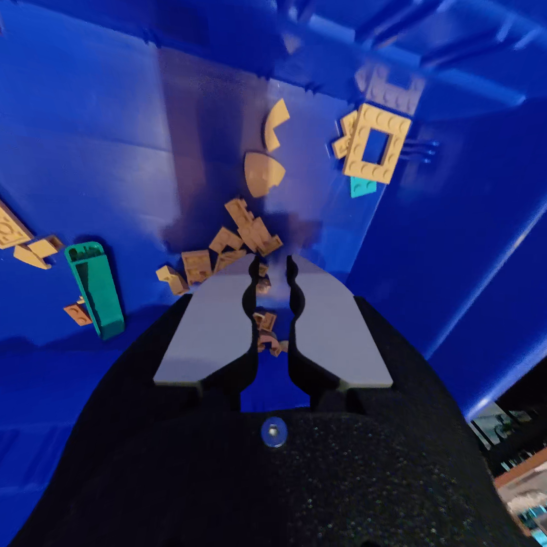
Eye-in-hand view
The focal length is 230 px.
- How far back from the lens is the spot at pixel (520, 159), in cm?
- 8.3 centimetres.
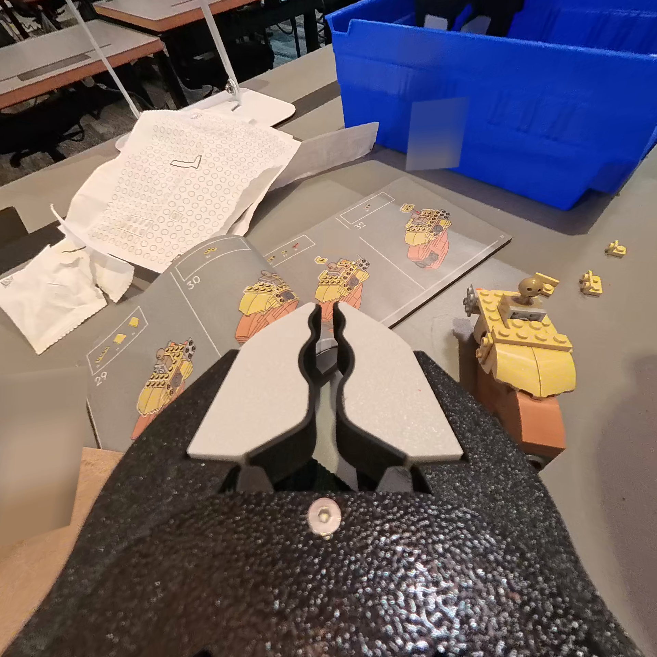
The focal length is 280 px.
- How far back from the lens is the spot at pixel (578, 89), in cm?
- 18.4 centimetres.
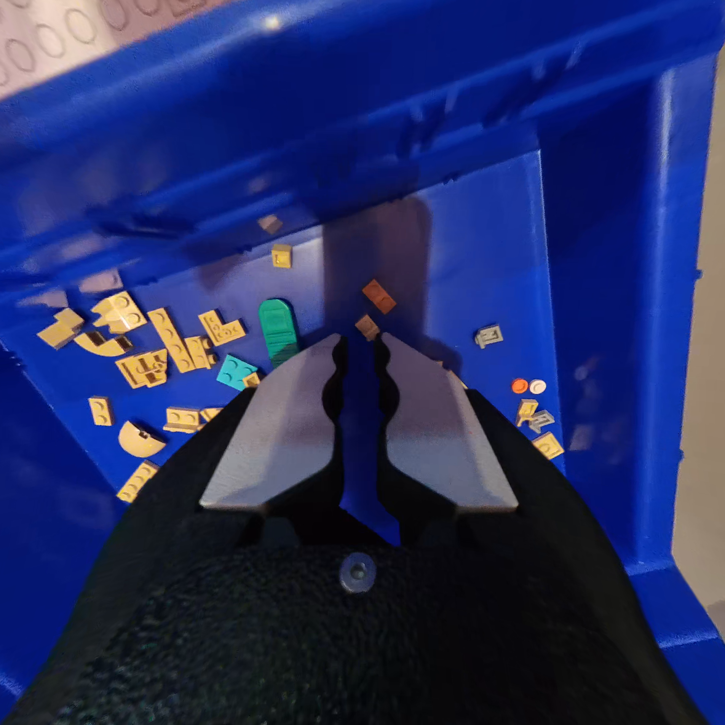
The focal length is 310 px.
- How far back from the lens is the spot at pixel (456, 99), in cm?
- 6.1 centimetres.
